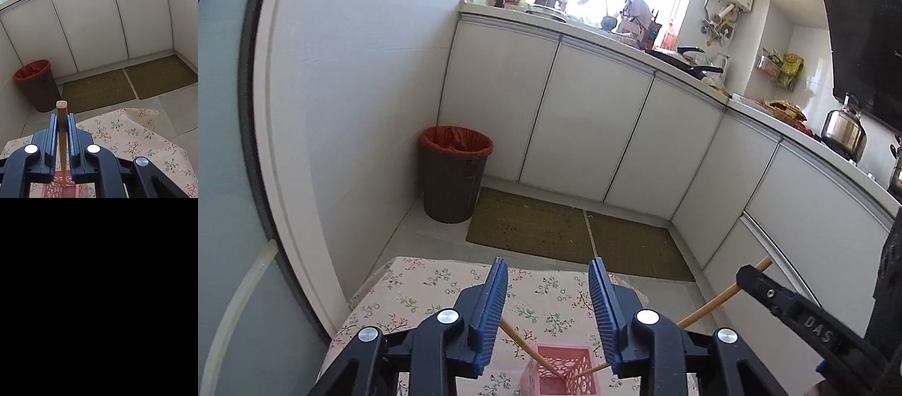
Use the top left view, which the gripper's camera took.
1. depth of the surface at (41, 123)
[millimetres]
958
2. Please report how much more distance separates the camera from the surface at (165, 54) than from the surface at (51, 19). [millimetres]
289
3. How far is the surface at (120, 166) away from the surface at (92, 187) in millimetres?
333
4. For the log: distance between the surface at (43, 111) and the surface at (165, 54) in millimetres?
1058
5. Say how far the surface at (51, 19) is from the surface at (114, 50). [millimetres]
497
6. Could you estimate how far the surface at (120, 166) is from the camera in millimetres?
81
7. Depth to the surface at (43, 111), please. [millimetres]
1037
